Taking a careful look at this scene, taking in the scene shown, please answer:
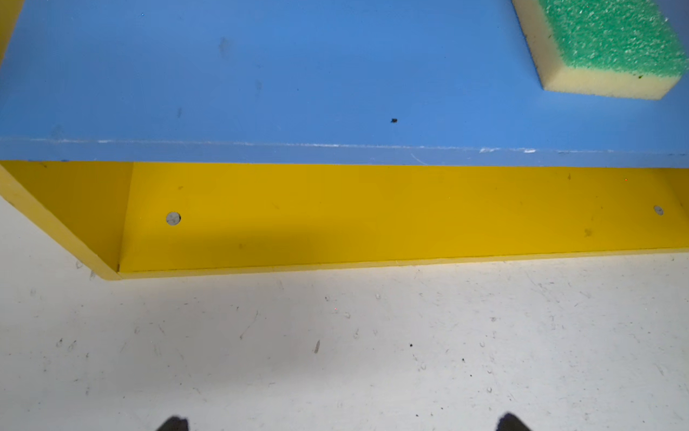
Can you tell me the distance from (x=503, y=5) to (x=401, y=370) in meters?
0.22

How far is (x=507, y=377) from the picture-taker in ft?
0.86

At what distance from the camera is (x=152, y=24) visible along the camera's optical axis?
155 millimetres

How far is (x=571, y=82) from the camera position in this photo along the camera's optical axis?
180 mm

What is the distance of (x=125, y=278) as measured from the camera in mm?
241

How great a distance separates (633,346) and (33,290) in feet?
1.44

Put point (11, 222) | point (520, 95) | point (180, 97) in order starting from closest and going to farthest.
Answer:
point (180, 97)
point (520, 95)
point (11, 222)

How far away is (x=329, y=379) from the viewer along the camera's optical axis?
24.1 centimetres

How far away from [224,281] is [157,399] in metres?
0.08

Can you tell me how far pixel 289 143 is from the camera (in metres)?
0.14

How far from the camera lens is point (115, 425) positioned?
0.682 feet

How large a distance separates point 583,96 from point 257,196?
0.689 feet

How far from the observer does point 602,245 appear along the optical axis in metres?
0.32

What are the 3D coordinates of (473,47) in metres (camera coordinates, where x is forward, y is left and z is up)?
(0.187, -0.065, 0.079)

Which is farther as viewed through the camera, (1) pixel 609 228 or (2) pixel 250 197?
(1) pixel 609 228

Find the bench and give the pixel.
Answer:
(328, 355)

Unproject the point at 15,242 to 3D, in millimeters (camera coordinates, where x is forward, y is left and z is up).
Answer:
(241, 220, -17)

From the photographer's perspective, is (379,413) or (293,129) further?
(379,413)
